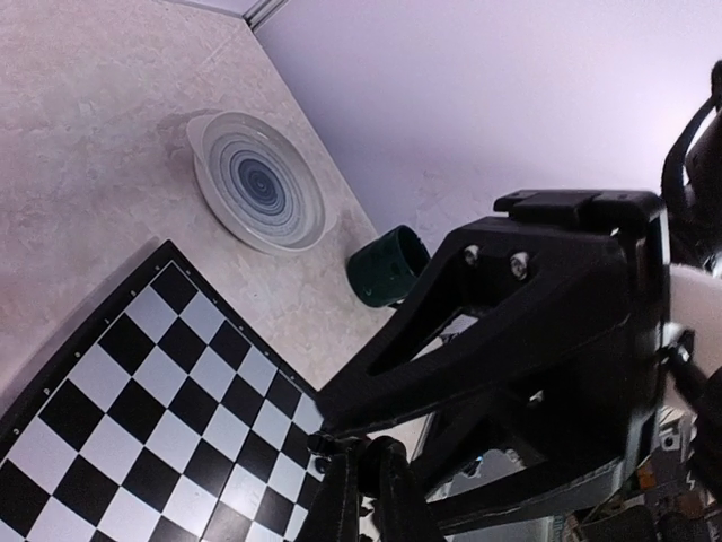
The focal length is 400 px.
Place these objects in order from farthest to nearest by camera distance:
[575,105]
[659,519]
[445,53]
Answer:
1. [659,519]
2. [445,53]
3. [575,105]

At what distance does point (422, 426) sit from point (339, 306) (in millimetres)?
203

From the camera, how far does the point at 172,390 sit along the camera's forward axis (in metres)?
0.241

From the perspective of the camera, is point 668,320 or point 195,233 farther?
point 195,233

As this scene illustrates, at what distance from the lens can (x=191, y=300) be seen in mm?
287

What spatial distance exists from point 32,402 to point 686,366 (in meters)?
0.290

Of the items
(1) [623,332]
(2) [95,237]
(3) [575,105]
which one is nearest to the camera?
(1) [623,332]

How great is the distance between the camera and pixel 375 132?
675mm

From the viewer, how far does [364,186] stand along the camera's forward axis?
28.22 inches

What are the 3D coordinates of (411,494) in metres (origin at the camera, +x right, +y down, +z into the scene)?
(0.010, 0.045, 0.071)

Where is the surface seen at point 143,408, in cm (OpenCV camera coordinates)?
(-13.9, 8.7, 21.8)

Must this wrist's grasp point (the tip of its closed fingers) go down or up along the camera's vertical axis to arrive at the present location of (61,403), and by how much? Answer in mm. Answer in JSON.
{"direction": "down", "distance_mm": 25}

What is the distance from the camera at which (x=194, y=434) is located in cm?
23.9

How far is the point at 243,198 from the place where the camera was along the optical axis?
39.7 cm

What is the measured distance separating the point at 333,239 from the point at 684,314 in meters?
0.459

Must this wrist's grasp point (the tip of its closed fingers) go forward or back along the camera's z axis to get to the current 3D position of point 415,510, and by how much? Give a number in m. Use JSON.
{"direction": "back", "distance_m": 0.029}

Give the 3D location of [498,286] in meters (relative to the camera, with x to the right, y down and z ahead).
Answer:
(0.040, 0.004, 0.112)

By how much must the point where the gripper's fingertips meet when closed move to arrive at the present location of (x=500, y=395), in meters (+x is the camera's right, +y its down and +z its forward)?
(0.046, -0.008, 0.033)

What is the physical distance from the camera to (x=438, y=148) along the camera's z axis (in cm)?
64.5

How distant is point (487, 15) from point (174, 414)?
26.64 inches

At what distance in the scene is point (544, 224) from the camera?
11.3 cm

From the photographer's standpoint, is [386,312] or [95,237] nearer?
[95,237]

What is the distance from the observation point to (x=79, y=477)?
0.534 feet

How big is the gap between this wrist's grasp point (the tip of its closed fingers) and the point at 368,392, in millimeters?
23

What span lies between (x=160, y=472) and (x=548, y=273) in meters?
0.241

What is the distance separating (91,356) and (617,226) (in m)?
0.269

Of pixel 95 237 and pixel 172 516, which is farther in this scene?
pixel 95 237
